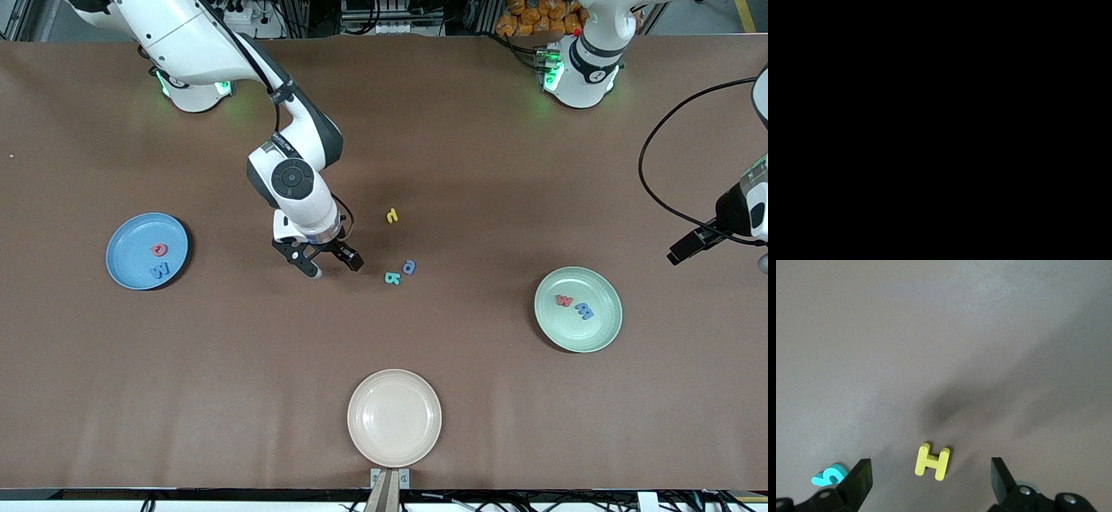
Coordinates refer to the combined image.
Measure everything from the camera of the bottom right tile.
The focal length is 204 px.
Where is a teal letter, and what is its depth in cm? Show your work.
Location: (829, 475)
Edge pixels: (816, 485), (844, 468)
Apparent size = sqrt((844 - 816)^2 + (485 - 468)^2) = 33 px
Real size ≈ 3.4 cm
Distance = focal length * real size / apparent size = 204 * 3.4 / 33 = 21.0 cm
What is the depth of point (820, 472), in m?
0.217
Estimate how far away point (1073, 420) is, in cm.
18.4
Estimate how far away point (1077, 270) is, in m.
0.164
